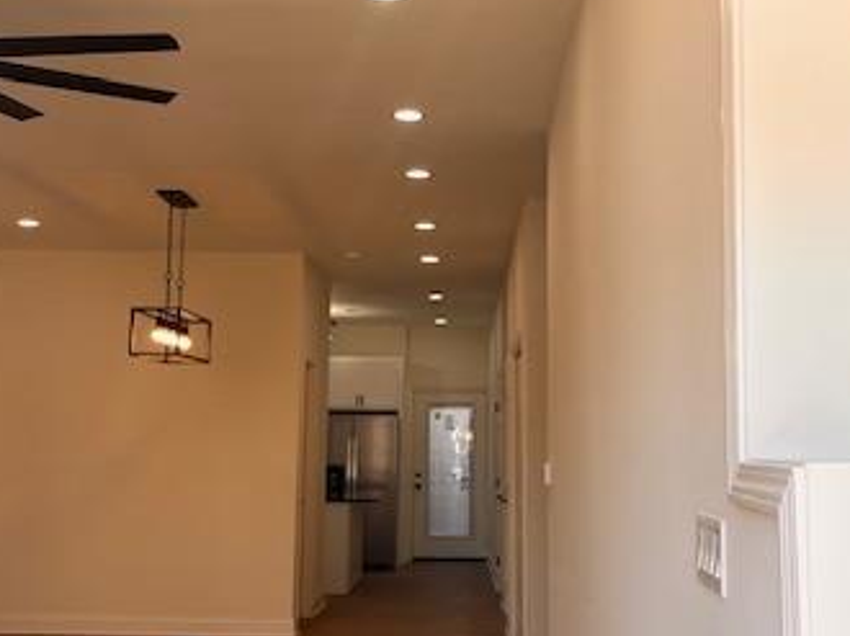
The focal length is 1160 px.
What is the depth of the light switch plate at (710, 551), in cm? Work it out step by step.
Endpoints: (712, 516), (712, 592)
Real size ≈ 11.3 cm
Apparent size = 592 - 516 = 76 px
Depth = focal length × real size / apparent size = 1160 × 11.3 / 76 = 172.5 cm
